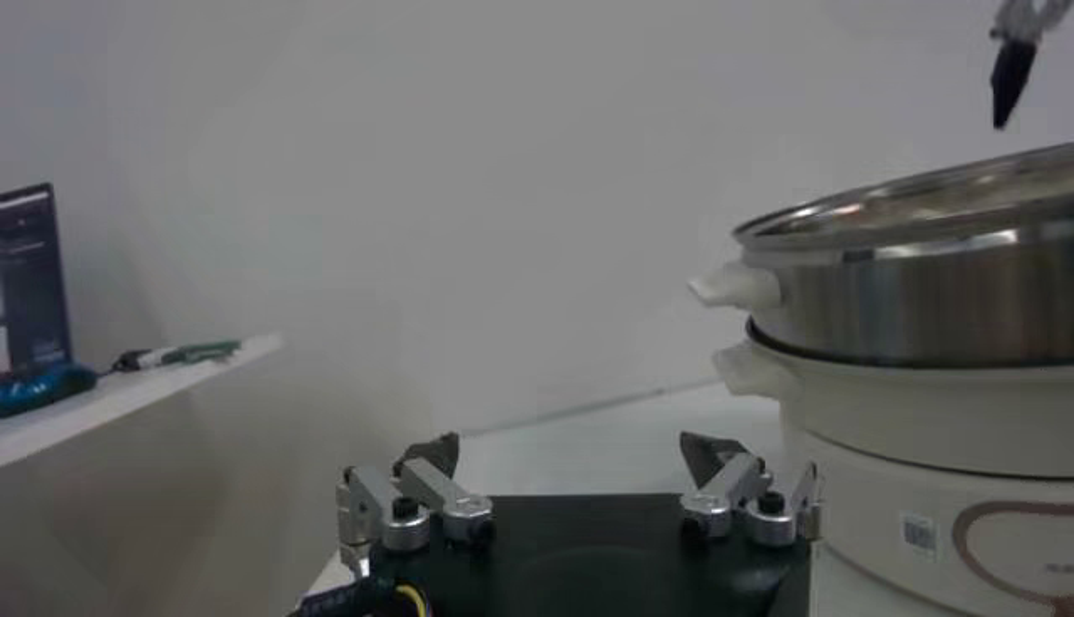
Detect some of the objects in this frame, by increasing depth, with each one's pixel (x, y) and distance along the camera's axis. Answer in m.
1. white electric steamer pot: [913, 337], 0.267 m
2. blue computer mouse: [20, 393], 0.470 m

